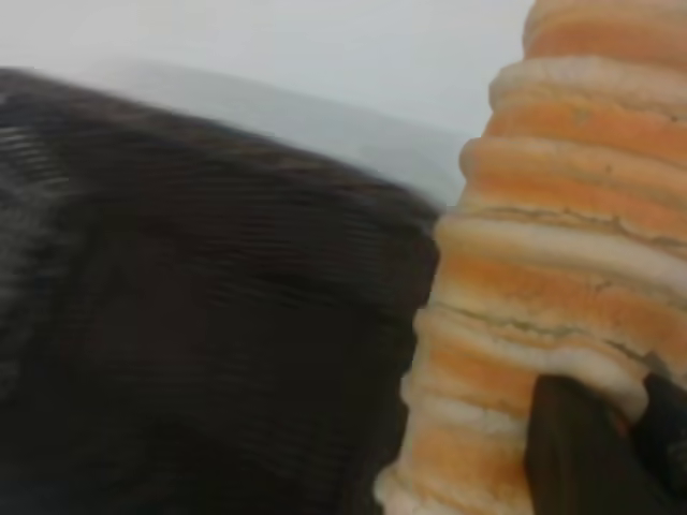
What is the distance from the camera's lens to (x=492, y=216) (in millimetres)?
140

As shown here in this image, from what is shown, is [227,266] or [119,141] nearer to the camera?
[119,141]

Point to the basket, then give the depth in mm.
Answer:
[215, 322], 348 mm

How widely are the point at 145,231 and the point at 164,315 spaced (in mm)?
52

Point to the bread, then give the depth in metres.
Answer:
[537, 268], 0.134 metres

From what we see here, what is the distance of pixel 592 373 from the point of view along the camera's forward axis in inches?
4.91

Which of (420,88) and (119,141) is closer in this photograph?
(119,141)

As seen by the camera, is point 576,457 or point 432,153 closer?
point 576,457

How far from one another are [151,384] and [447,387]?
245mm

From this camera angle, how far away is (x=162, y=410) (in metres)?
0.34

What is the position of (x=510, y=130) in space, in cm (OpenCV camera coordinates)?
(3.8, -2.9, 14.3)

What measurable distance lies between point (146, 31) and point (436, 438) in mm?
377

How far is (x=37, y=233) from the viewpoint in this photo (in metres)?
0.37

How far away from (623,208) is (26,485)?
335 mm

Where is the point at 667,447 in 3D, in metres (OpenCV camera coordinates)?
(0.056, 0.031, 0.111)

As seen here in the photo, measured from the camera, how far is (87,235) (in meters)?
0.38

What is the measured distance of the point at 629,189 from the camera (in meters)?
0.13

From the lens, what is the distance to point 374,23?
1.253 feet

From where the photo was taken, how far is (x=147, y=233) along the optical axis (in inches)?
14.69
